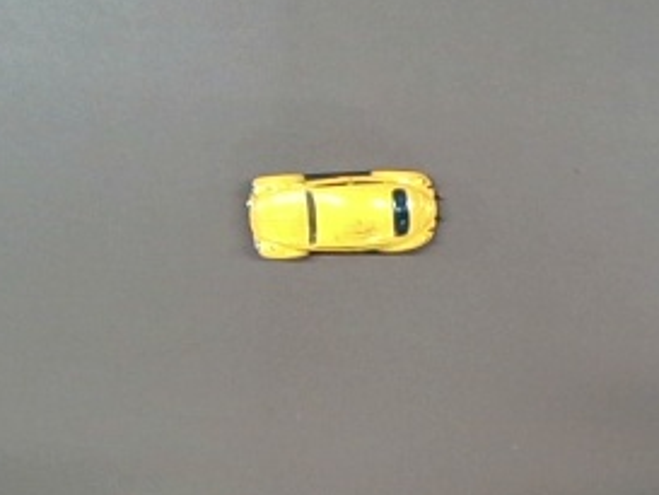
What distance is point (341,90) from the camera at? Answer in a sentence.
I'd estimate 55.5 cm.

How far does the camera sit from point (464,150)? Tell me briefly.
55.1 cm, roughly.

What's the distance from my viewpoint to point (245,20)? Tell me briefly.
Approximately 55.7 cm.

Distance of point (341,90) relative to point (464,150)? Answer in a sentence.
My estimate is 8.0 cm.

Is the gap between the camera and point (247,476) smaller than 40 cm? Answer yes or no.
No.

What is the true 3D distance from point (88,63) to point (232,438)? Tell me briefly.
Approximately 23.7 cm.

